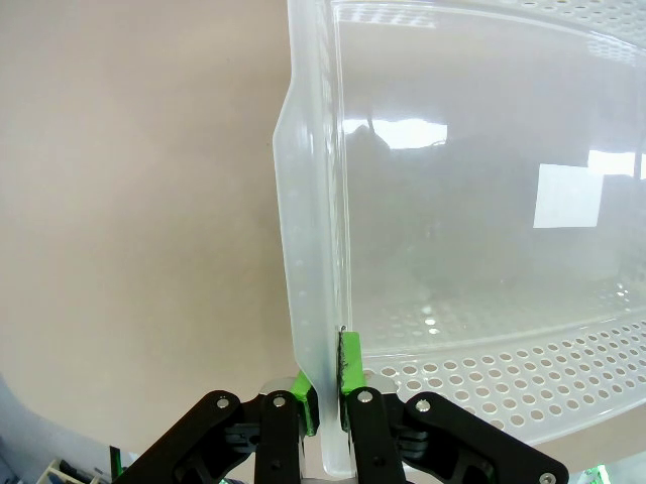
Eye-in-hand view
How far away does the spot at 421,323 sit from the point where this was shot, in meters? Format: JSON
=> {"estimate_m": 0.217}
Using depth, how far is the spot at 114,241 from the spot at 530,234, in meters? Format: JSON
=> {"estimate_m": 0.269}
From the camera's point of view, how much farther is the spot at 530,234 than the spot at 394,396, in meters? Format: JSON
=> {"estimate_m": 0.088}
